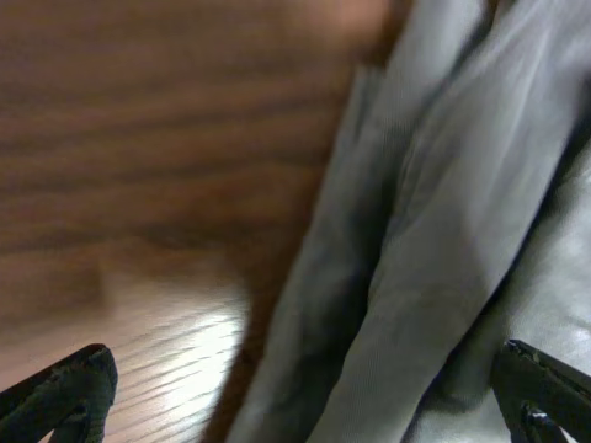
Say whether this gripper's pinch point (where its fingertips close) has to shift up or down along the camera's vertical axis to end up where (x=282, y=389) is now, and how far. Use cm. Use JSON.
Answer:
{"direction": "down", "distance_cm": 1.9}

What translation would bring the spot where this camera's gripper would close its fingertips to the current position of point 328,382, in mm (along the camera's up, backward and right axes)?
(-18, -34, 9)

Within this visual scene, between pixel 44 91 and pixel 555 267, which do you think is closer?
pixel 44 91

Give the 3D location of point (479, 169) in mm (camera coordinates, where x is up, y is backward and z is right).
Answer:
(16, -119, 56)

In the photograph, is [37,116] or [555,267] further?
[555,267]

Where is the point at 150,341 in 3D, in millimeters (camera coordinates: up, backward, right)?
(-36, -120, -43)

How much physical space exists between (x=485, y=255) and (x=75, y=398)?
0.111 m

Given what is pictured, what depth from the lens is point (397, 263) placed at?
116 mm

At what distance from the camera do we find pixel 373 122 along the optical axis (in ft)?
0.411

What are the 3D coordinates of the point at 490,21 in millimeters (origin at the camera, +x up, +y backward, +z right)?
(66, -130, 65)

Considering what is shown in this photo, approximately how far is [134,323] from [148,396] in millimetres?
24

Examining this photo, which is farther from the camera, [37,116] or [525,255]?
[525,255]

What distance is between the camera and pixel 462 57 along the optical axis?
128 millimetres

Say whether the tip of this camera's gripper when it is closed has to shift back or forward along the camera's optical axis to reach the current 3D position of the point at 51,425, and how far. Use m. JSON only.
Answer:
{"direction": "back", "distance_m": 0.020}

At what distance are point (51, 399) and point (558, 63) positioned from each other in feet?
0.570

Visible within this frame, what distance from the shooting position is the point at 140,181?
11.4 centimetres

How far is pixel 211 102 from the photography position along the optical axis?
0.382ft

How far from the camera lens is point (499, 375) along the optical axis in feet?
0.300

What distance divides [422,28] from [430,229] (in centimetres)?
6.4

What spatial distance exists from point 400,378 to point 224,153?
0.081m

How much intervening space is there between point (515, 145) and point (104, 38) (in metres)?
0.126

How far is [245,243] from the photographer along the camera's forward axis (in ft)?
0.405

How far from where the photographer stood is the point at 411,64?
125 mm

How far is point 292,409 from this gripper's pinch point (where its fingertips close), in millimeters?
42

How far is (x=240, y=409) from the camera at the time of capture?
5.09 inches
